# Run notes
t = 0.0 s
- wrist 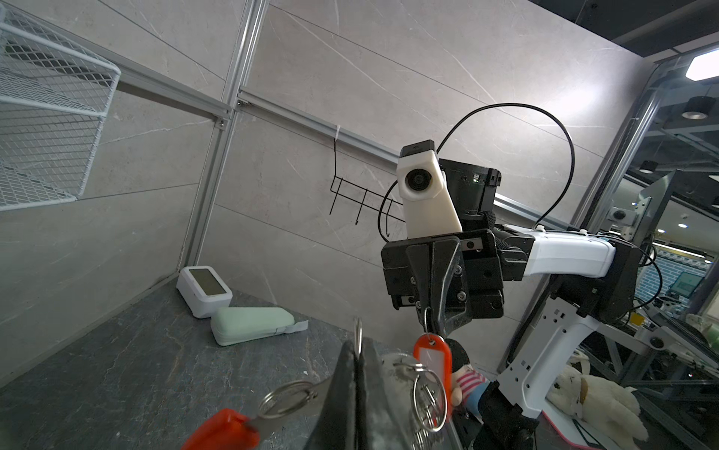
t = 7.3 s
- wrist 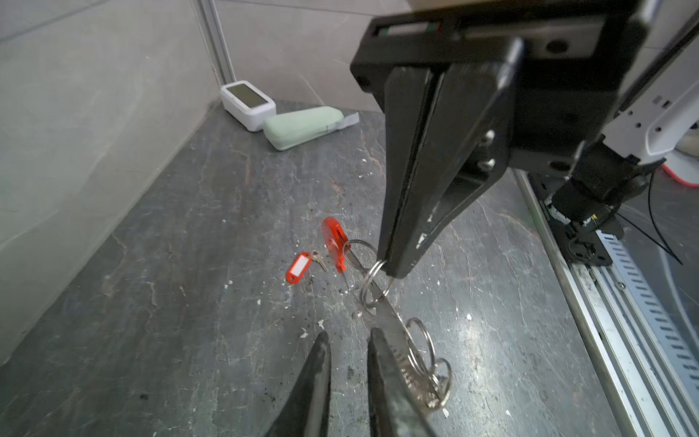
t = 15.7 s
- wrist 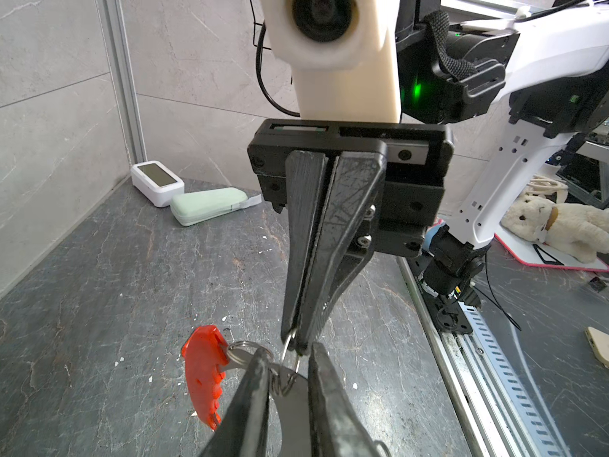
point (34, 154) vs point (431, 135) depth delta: 0.29m
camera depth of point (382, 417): 0.38m
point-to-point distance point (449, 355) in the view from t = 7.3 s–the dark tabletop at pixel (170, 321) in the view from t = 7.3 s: 0.36m
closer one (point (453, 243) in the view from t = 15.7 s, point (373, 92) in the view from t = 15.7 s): point (373, 92) in the view from t = 15.7 s
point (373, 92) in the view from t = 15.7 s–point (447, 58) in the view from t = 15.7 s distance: 0.11m
